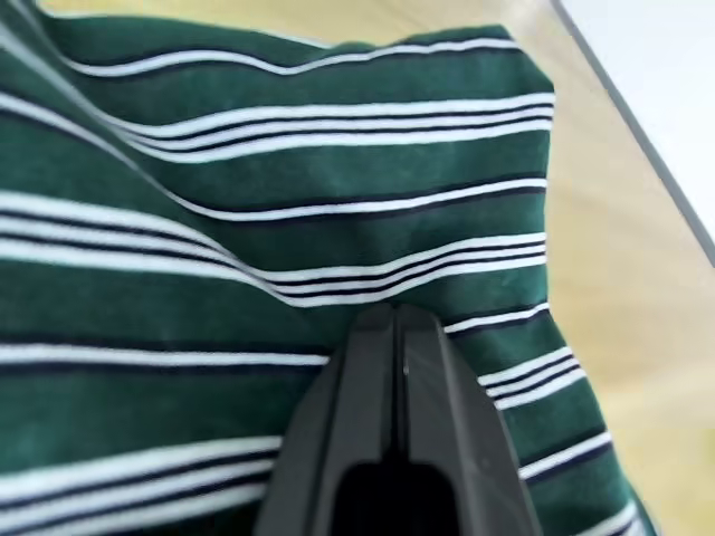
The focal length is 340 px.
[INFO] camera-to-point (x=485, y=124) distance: 12 centimeters.
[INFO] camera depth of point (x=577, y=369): 10 centimeters.
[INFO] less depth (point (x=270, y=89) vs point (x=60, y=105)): Point (x=60, y=105).
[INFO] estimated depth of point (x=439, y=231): 11 centimeters.
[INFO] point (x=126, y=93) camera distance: 10 centimeters.
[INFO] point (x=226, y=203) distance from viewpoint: 10 centimeters.
